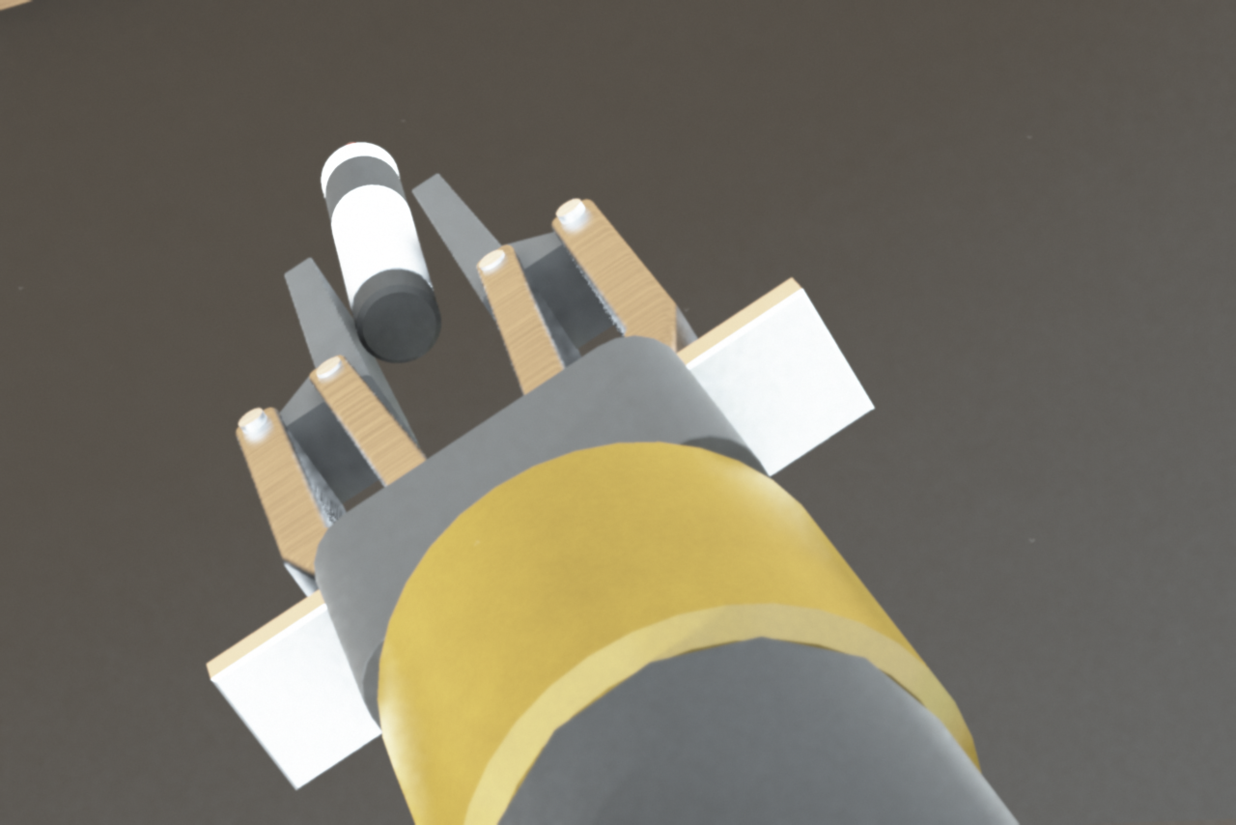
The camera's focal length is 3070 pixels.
Question: What is the distance between the camera and pixel x=658, y=731?
Answer: Around 32.9 cm

Question: Tell me the distance between pixel x=1057, y=750 and the marker @ x=380, y=255.
Answer: Around 138.9 cm

Question: Which is closest to the camera between pixel x=485, y=534 and pixel x=88, y=363?
Answer: Pixel x=485, y=534

Question: How far does the camera sit from pixel x=686, y=705?
Answer: Around 33.1 cm

Question: Which is nearer to the camera, would you say: pixel x=911, y=714 or the marker @ x=380, y=255?
Answer: Pixel x=911, y=714

